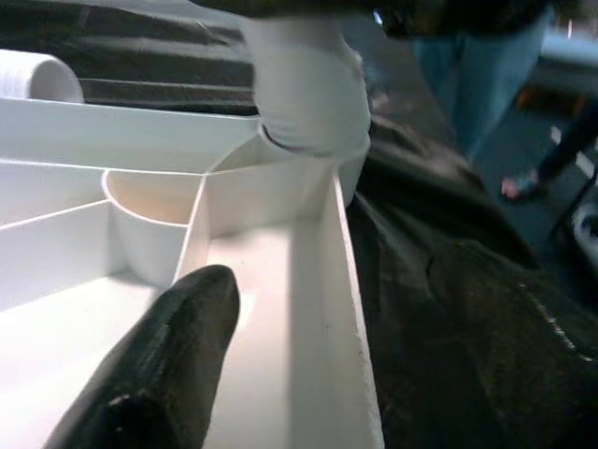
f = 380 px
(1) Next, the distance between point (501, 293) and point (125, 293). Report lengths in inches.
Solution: 6.1 in
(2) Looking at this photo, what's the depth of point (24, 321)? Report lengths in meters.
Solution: 0.160 m
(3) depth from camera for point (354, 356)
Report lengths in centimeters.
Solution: 11.7 cm
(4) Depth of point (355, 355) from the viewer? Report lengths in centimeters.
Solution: 11.5 cm
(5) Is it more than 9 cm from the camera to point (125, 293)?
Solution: Yes
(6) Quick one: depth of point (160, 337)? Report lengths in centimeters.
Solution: 6.5 cm
